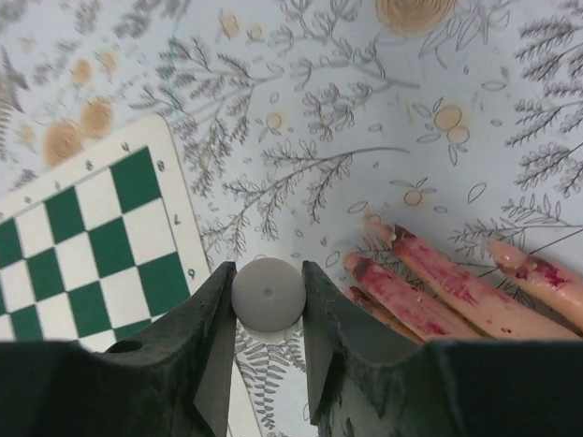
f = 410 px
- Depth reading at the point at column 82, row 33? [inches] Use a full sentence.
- Measured from the camera, the point at column 82, row 33 is 11.4 inches away.
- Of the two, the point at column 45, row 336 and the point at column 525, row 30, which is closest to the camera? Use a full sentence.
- From the camera's viewpoint, the closer of the point at column 45, row 336 and the point at column 525, row 30 is the point at column 525, row 30.
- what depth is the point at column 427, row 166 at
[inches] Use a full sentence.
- From where the picture was taken, the point at column 427, row 166 is about 8.2 inches away.
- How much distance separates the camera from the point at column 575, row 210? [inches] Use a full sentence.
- Measured from the camera, the point at column 575, row 210 is 7.3 inches away.
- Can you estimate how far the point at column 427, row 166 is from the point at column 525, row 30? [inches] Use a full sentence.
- In the real scene, the point at column 525, row 30 and the point at column 427, row 166 are separated by 2.9 inches, point to point.
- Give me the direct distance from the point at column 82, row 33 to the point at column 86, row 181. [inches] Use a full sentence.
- As the crow flies, the point at column 82, row 33 to the point at column 86, row 181 is 4.3 inches.
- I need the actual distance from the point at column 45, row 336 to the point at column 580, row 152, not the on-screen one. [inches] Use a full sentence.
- A straight line from the point at column 45, row 336 to the point at column 580, row 152 would be 14.5 inches long.
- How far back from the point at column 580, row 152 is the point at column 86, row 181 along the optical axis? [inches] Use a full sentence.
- How much farther the point at column 86, row 181 is than the point at column 580, row 152 from the camera: 4.1 inches.
